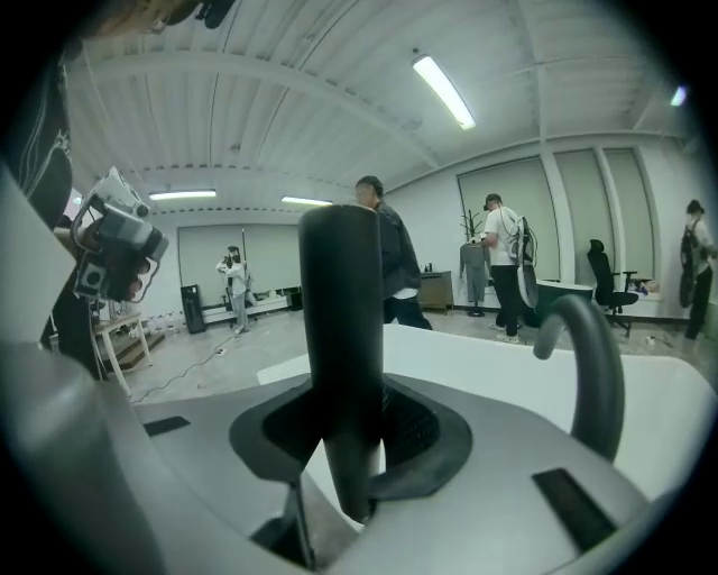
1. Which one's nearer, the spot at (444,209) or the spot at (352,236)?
the spot at (352,236)
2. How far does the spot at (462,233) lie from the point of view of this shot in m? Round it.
2.5 m
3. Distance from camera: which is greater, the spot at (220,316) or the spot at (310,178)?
the spot at (220,316)
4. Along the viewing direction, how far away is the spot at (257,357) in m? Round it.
1.7 m
